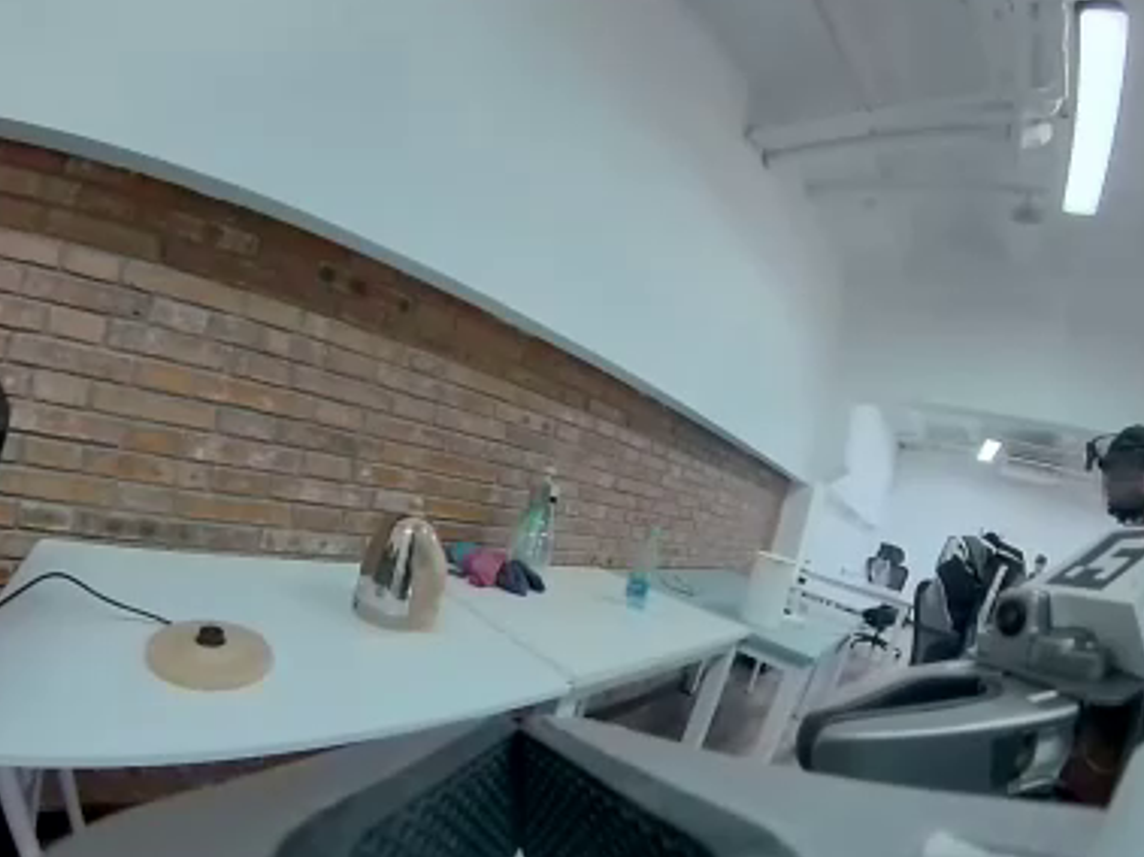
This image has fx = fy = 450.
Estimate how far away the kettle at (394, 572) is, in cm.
81.0
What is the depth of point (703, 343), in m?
1.727
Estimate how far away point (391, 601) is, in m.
0.752
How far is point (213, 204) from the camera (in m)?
0.725
